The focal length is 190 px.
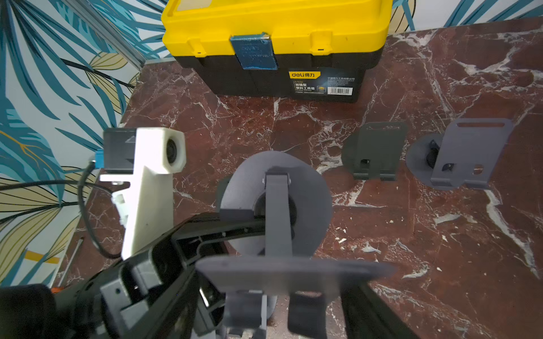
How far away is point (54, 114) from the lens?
0.48 meters

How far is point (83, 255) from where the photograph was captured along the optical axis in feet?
1.44

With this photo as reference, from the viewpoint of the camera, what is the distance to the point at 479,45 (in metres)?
0.34

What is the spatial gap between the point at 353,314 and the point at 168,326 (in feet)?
0.24

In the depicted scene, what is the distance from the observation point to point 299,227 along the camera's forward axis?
0.479 feet

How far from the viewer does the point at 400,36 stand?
1.267 feet

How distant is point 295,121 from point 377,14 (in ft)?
0.66

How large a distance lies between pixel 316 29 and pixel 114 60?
2.148 ft

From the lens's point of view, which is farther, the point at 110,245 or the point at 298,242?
the point at 110,245

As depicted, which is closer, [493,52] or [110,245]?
[493,52]

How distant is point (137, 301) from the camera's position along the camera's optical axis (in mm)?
101

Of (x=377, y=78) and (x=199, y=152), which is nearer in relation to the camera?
(x=377, y=78)

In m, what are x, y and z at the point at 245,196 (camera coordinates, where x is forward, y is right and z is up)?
(0.147, -0.017, -0.021)

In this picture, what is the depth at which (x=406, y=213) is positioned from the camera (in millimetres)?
291

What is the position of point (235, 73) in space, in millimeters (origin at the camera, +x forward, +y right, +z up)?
(372, -61, 171)

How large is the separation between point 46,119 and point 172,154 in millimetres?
568

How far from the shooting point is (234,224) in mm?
131
